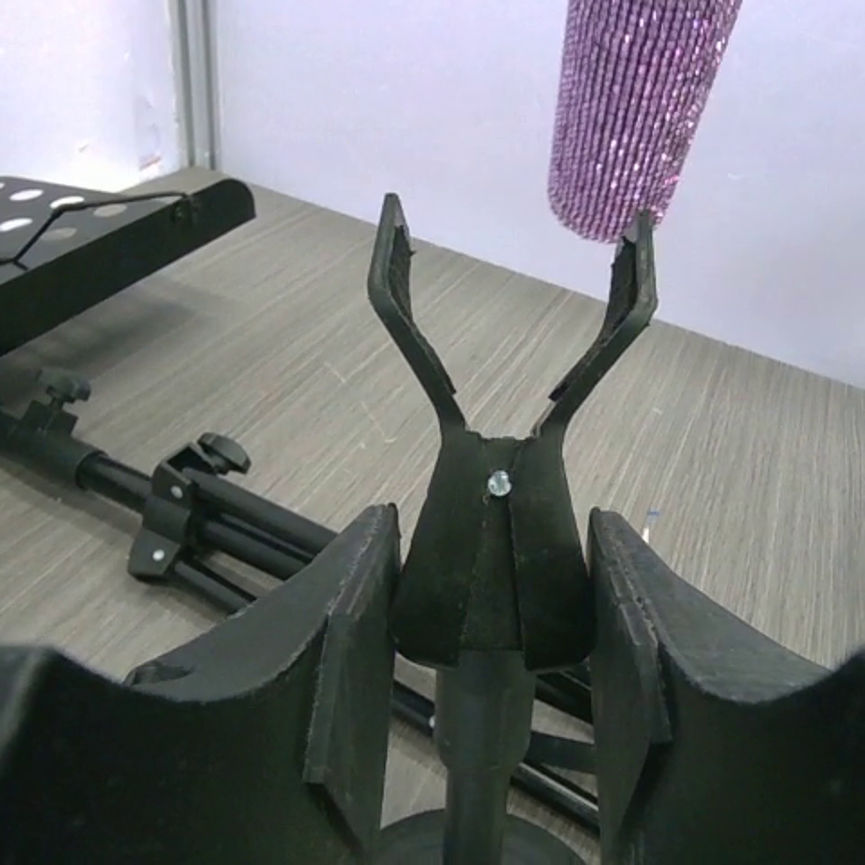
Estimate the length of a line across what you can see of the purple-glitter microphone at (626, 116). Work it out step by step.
Physical size: about 3.5 cm
Endpoints: (556, 108), (696, 124)
Apparent size = sqrt((696 - 556)^2 + (124 - 108)^2) = 141 px
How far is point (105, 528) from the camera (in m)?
0.385
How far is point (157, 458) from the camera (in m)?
0.431
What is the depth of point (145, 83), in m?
0.713
